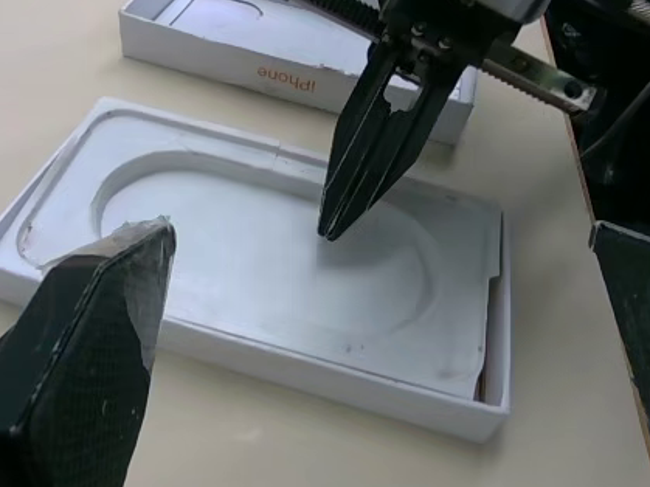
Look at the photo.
Tell me the distance from the camera to the white insert at 269,250. -> Approx. 239 mm
whats closer to the camera the point at 132,331 or the point at 267,255 -> The point at 132,331
Compute the norm of the vector from the white insert at 269,250 to the point at 115,283. -> Approx. 163 mm
From the camera's point of view, is the point at 478,36 or the point at 115,283 farther away? -> The point at 478,36
What depth does the camera see the point at 473,374 at? -> Approx. 208 mm
